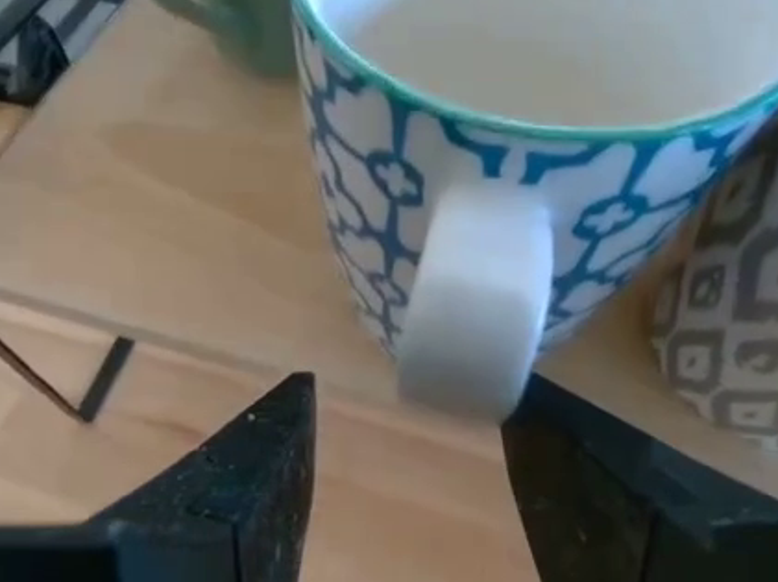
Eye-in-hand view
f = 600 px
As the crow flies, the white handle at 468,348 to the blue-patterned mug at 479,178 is one inch.
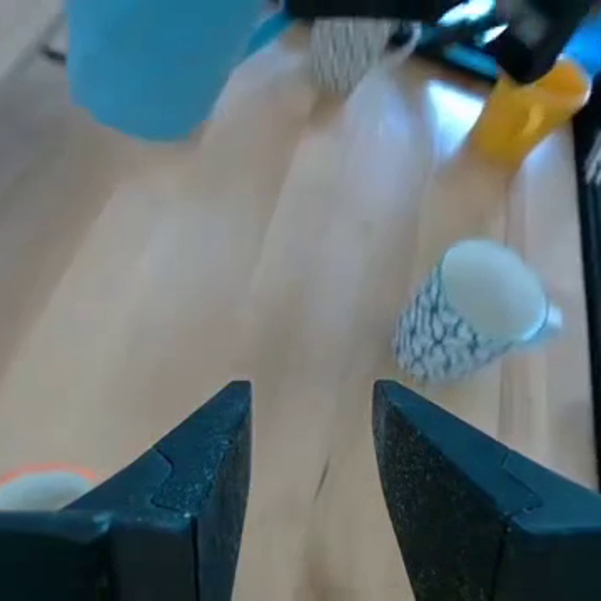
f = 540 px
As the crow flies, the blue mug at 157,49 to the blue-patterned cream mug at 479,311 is eleven inches.
